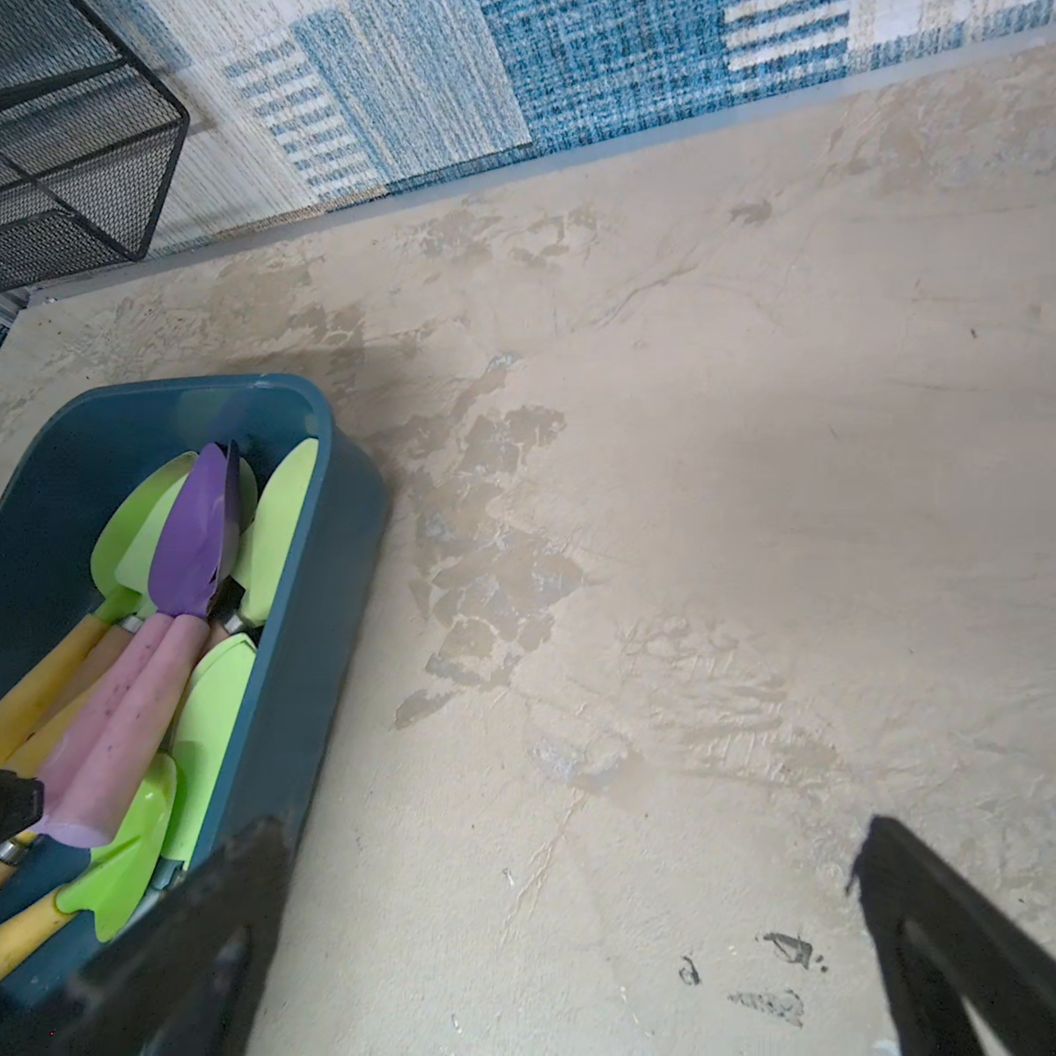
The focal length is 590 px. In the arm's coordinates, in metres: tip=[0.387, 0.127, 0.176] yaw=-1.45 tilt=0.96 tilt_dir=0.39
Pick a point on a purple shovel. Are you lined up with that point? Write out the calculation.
Purple shovel: pixel (94, 767)
Spot straight below the gripper: (721, 846)
Error right in the image ≈ -0.260 m
Error up in the image ≈ 0.025 m
Image right, in the arm's axes = (cos(yaw), sin(yaw)) = (cos(-1.45), sin(-1.45)) = (0.121, -0.993)
Image up, in the arm's axes = (-sin(yaw), cos(yaw)) = (0.993, 0.121)
Move = error right × image right + error up × image up = -0.260 × (0.121, -0.993) + 0.025 × (0.993, 0.121) = (-0.007, 0.261) m
New position = tip + move = (0.387, 0.127) + (-0.007, 0.261) = (0.380, 0.388) m
Distance to move = √((-0.007)² + 0.261²) = 0.261 m
Lined up (within 0.02 m)? 0.261 ≥ 0.02, so no
